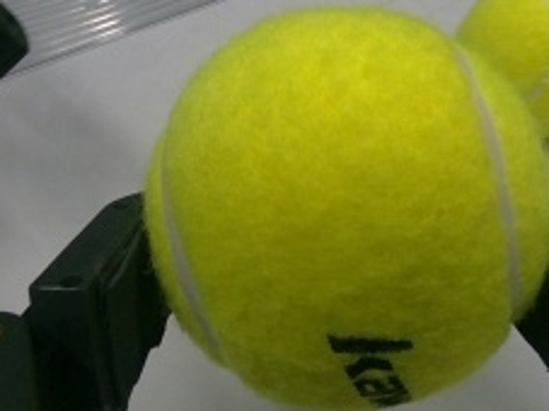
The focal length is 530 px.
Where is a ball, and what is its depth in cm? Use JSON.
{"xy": [351, 199], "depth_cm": 5.0}
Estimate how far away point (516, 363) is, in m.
0.152
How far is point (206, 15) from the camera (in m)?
0.322
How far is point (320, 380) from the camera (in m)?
0.059
